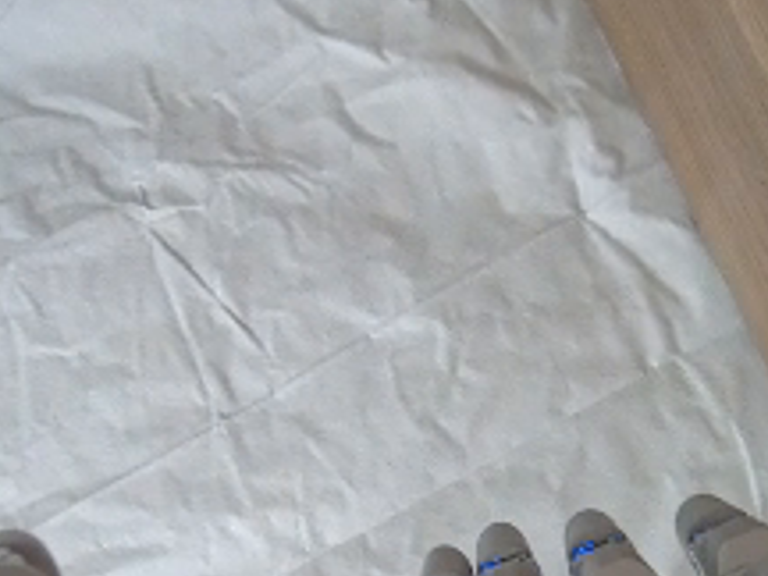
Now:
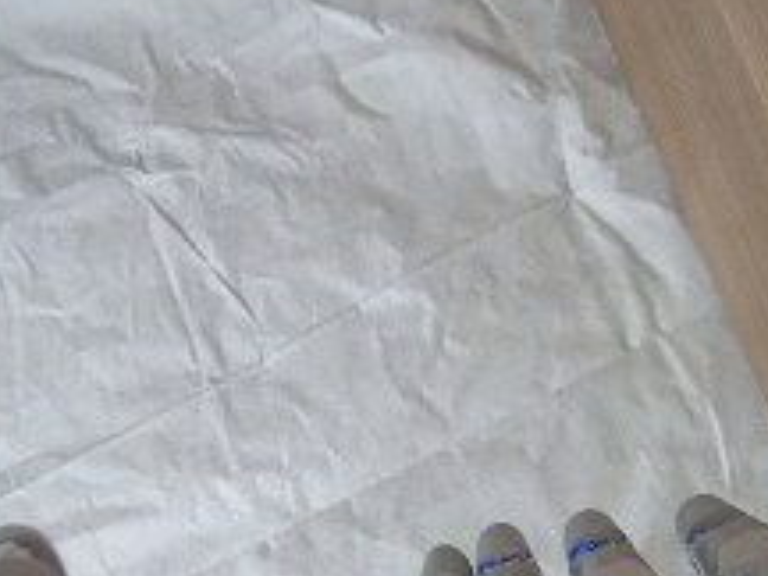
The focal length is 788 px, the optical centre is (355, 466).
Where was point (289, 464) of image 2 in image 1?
[303, 499]
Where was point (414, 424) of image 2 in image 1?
[430, 455]
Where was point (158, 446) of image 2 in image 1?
[167, 484]
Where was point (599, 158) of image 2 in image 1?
[610, 178]
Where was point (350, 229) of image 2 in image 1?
[358, 258]
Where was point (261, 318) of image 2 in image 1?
[271, 350]
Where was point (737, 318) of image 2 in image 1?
[761, 335]
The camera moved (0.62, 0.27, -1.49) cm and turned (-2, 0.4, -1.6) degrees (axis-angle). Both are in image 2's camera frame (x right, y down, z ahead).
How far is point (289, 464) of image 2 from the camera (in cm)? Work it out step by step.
In image 1: (303, 499)
Lens distortion: small
Without the rotation = (303, 499) rotated by (2, -0.4, 1.6) degrees = (297, 470)
Disparity in x = 297 - 289 = 8 px, too small to triangulate
Estimated depth ≈ 58.0 cm
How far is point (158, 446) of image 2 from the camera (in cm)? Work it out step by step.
In image 1: (167, 484)
Lens distortion: small
Without the rotation = (167, 484) rotated by (2, -0.4, 1.6) degrees = (161, 451)
Disparity in y = 451 - 446 = 5 px, too small to triangulate
Estimated depth ≈ 60.7 cm
